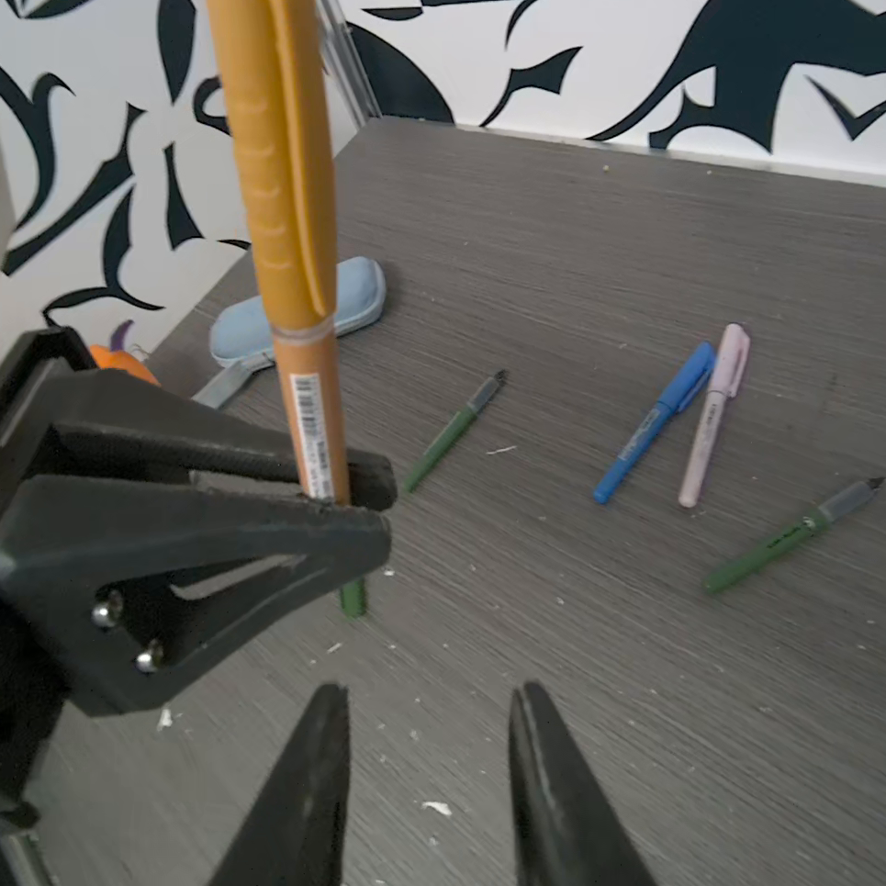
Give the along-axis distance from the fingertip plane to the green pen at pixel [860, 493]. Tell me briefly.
About 23.0 cm along the axis.
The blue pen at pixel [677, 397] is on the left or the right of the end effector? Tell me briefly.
Pretty sure it's right.
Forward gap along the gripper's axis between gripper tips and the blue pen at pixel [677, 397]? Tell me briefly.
31.6 cm forward.
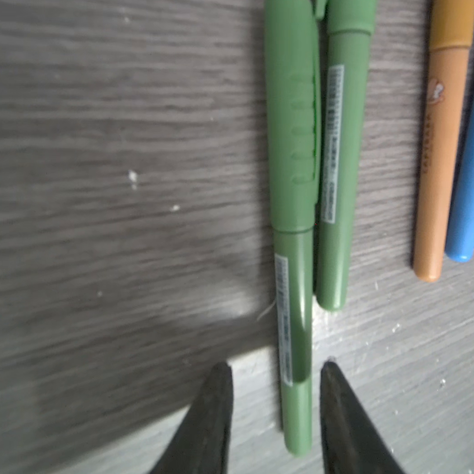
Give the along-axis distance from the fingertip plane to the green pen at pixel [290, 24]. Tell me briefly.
About 2.4 cm along the axis.
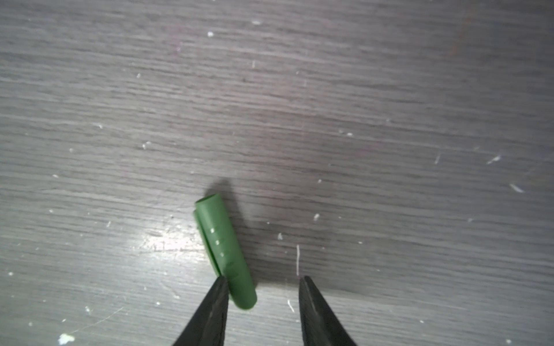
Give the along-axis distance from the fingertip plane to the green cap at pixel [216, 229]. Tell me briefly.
About 1.0 cm along the axis.
